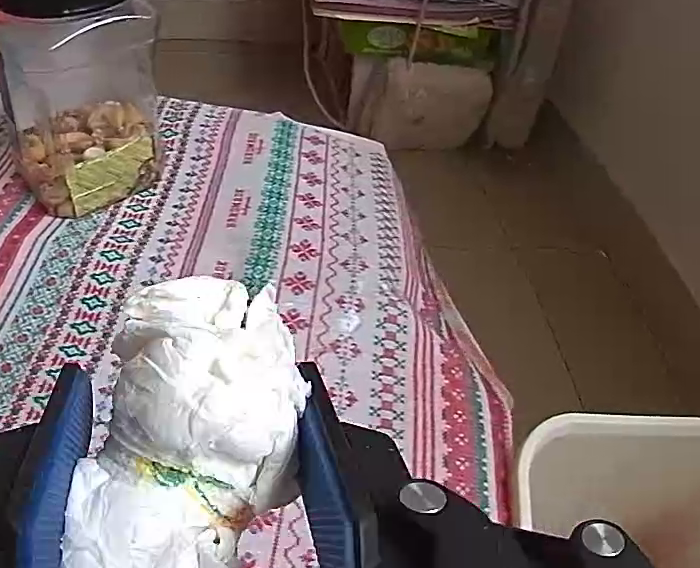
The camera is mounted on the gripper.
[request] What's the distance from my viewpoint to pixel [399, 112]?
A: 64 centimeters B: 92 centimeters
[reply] B: 92 centimeters
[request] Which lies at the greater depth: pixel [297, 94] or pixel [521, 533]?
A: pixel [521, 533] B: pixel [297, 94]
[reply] B: pixel [297, 94]
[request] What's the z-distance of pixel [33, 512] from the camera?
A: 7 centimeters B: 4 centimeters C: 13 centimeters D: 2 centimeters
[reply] A: 7 centimeters
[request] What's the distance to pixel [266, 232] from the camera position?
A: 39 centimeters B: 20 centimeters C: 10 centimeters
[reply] A: 39 centimeters
